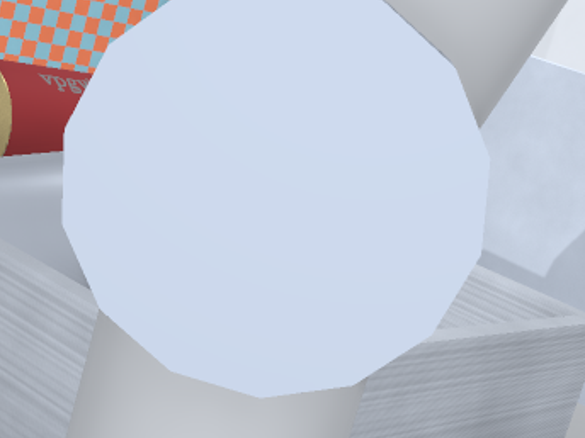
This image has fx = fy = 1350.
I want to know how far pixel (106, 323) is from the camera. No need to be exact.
About 0.35 m
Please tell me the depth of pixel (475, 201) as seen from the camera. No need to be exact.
About 0.30 m
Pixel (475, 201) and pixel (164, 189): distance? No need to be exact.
About 0.07 m
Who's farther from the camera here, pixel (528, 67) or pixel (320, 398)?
Pixel (528, 67)
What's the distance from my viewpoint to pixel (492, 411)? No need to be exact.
About 0.62 m
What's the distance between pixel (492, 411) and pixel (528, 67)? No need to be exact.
About 0.48 m
